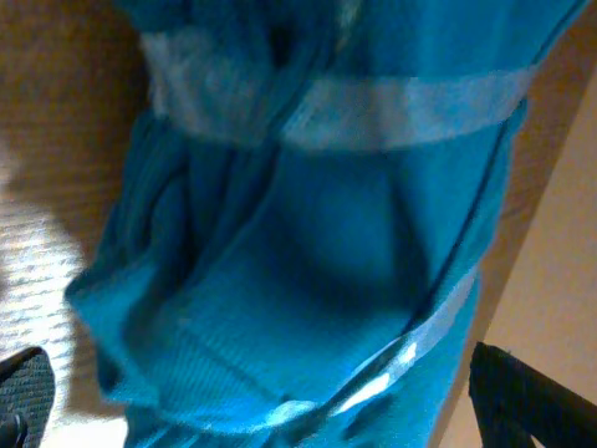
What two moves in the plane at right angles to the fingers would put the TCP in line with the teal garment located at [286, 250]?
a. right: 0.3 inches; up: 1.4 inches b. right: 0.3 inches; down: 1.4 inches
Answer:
a.
